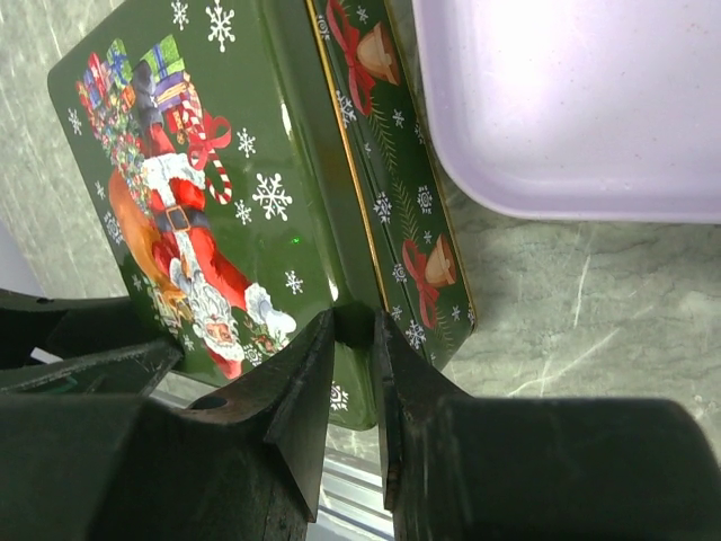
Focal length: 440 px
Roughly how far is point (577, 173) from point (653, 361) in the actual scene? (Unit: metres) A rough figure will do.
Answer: 0.08
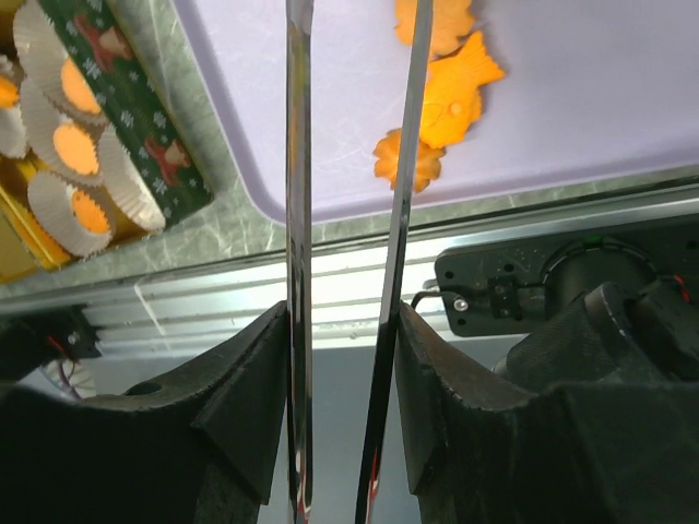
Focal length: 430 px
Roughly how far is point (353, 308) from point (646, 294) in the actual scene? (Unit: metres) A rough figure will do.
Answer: 0.22
